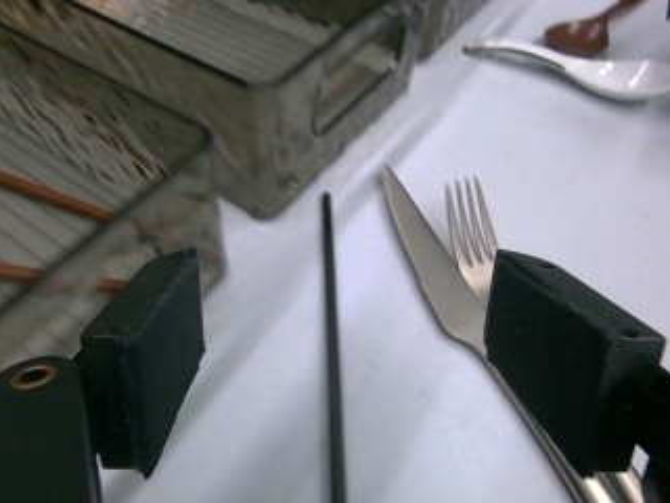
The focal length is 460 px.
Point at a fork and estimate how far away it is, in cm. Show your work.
Position in the image: (470, 227)
Opposite edges: (452, 249), (495, 236)
Size in the image = sqrt((495 - 452)**2 + (249 - 236)**2) = 45 px
Physical size ~ 2.2 cm
Distance = focal length * physical size / size in the image = 460 * 2.2 / 45 = 22.5 cm
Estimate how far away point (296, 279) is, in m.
0.208
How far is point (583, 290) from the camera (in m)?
0.080
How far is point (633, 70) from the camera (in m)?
0.300
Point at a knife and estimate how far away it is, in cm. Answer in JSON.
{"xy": [455, 302], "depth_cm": 19.9}
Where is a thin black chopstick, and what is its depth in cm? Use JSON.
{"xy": [338, 445], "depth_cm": 16.6}
